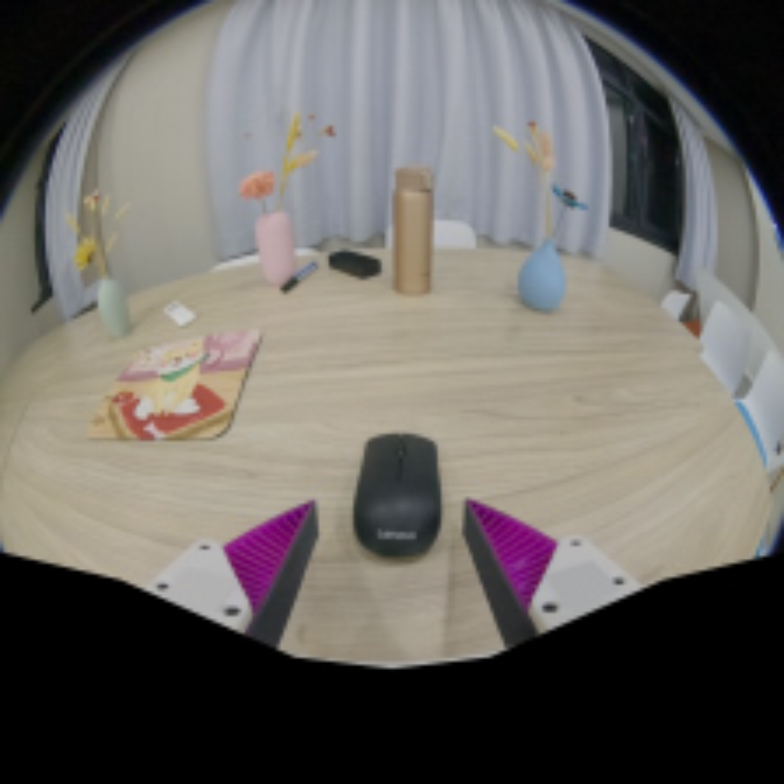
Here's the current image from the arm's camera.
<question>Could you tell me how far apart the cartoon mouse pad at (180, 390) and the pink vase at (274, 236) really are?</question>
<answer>32.7 cm</answer>
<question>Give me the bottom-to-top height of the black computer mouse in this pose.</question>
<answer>3.5 cm</answer>
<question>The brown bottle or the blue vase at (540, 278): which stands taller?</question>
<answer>the brown bottle</answer>
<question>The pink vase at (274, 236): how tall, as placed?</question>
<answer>14.0 cm</answer>
